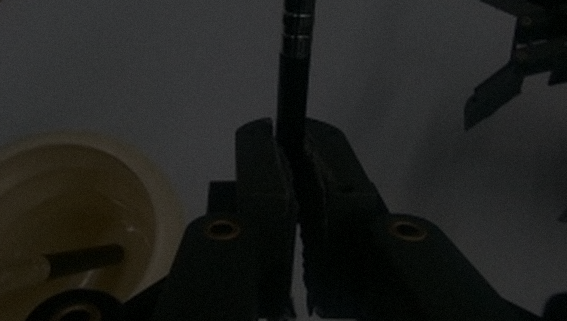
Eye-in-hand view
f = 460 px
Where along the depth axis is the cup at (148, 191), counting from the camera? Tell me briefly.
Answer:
Approximately 18.6 centimetres.
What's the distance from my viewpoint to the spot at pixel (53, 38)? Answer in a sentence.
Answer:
It's 32.0 centimetres away.
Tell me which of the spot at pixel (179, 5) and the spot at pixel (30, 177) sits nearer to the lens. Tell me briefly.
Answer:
the spot at pixel (30, 177)
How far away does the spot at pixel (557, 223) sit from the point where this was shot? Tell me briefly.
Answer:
36.5 centimetres from the camera.
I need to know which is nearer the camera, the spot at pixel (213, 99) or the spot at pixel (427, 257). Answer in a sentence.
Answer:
The spot at pixel (427, 257) is closer.
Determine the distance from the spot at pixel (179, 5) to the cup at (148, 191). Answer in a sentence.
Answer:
It's about 22.9 centimetres.
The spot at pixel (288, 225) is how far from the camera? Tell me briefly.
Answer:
About 8.3 centimetres from the camera.
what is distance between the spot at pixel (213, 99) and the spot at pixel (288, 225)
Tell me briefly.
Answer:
About 26.1 centimetres.
